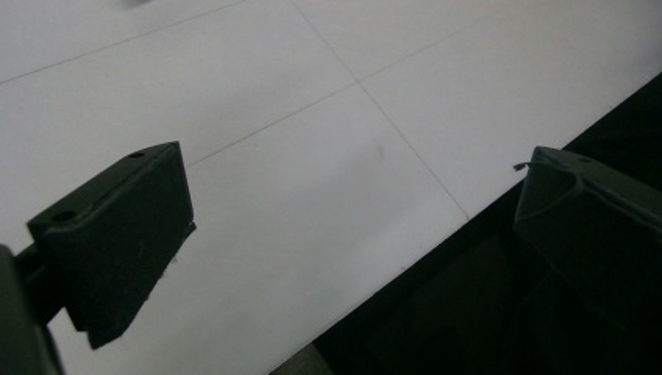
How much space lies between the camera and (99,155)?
0.571ft

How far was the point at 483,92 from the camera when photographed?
229 mm

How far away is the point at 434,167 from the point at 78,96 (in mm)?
205

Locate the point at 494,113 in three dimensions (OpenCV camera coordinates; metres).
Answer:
(0.108, -0.049, 0.224)

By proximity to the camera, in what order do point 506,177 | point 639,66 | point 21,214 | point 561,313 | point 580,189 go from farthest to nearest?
point 639,66 > point 506,177 > point 561,313 > point 21,214 > point 580,189

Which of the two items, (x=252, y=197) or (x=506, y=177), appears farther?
(x=506, y=177)

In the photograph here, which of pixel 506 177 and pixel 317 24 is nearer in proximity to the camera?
pixel 506 177

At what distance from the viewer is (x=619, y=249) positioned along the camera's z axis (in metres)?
0.062

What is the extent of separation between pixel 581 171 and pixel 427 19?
8.41 inches

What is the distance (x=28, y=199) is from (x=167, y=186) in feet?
0.437

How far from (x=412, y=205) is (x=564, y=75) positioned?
16.7cm

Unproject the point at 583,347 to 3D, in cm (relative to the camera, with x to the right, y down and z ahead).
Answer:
(13.0, 8.3, 17.3)

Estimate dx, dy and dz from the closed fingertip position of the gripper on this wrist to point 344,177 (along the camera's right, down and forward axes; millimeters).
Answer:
(3, -1, 82)

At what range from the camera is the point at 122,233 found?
65 mm

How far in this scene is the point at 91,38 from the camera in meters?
0.200

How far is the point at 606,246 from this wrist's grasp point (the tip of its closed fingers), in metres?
0.067

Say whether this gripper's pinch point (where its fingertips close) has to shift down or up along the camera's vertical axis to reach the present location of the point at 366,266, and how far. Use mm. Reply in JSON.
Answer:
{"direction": "down", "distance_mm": 45}

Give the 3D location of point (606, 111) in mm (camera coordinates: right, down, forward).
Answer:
(197, -54, 240)

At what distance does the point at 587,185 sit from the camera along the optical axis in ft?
0.223

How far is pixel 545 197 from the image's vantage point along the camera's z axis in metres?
0.078

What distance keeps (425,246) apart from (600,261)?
117 mm

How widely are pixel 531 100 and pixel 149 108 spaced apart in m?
0.245

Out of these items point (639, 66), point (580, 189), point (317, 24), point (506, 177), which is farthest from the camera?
point (639, 66)

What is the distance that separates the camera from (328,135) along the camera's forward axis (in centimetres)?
19.9

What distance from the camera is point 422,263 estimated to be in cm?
17.7

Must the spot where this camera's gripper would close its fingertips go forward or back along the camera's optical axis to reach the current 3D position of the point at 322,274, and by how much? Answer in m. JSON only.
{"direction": "forward", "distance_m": 0.060}

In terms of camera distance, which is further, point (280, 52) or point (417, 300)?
point (280, 52)
